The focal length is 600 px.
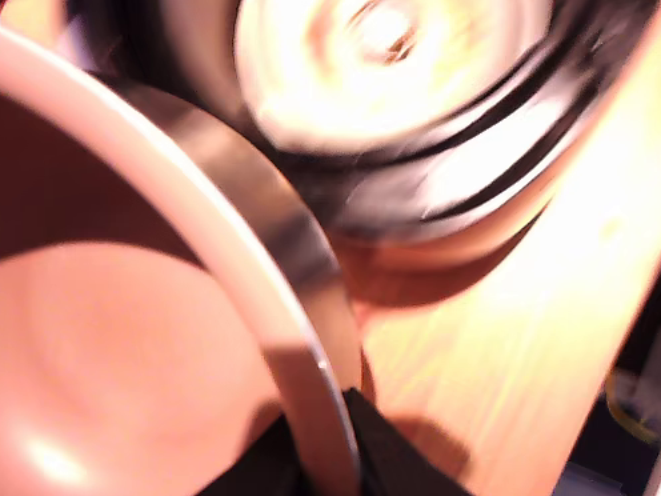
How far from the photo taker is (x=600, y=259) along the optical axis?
36.5 cm

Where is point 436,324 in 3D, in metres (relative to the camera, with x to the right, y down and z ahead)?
(0.066, 0.048, 0.377)

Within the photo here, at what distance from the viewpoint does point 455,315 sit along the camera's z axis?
0.376 m

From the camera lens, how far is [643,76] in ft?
1.202

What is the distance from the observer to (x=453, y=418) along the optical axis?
0.371m

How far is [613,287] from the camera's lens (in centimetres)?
36.3

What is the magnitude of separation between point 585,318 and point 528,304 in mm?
33

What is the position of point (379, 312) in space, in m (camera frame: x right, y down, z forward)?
(0.031, 0.041, 0.384)

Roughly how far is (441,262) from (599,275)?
0.296 ft

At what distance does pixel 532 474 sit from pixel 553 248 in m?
0.135

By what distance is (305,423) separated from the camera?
0.093 meters

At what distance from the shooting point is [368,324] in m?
0.385

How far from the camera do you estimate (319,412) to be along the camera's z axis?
9.2 cm

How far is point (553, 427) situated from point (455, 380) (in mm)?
62

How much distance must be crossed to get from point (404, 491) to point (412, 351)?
297 mm

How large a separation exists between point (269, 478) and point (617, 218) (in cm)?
33.0

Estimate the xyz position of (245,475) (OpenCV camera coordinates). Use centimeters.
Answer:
(-1.3, 3.5, 9.2)

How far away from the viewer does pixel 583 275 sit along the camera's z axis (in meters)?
0.365
